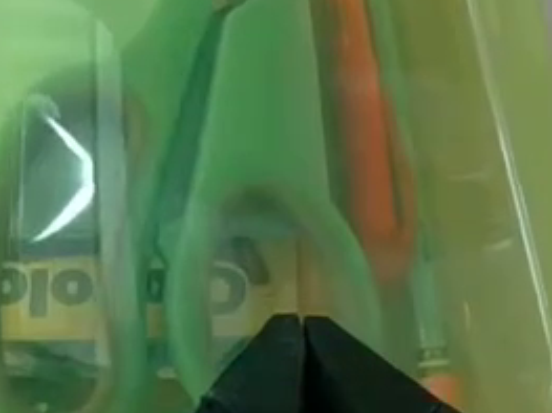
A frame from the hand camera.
1. Say how far pixel x=366, y=409 is from pixel x=349, y=344. Measure in mm. A rough figure will do.
about 20 mm
2. Can you tell how far pixel x=349, y=344 is from the camera in mm? A rough figure will do.
about 93 mm
3. Depth to pixel x=366, y=409, please. Measure in mm. A rough figure will do.
about 73 mm
4. Estimate the distance that separates pixel x=425, y=409 and pixel x=255, y=372. Measure in mm. A rough figure will do.
about 21 mm
5. does pixel x=255, y=372 exceed 38 mm in distance from the camera
(yes/no)
yes
